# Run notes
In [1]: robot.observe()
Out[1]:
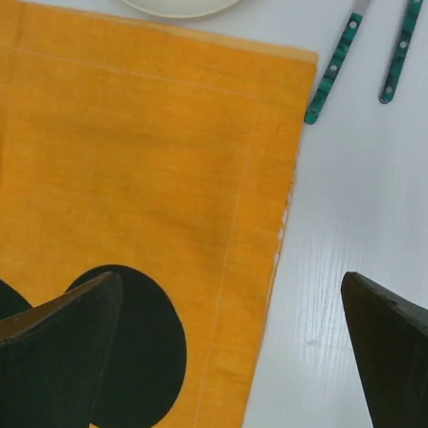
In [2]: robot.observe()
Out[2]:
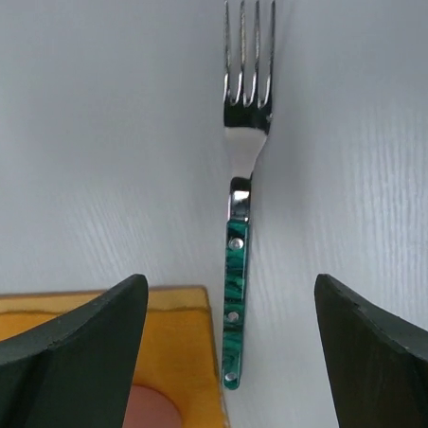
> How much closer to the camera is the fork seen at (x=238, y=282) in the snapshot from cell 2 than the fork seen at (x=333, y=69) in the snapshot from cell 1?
15.4 cm
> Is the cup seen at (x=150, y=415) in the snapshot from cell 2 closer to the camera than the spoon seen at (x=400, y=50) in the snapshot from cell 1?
yes
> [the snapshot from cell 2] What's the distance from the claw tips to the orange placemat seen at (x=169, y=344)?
approximately 10.9 cm
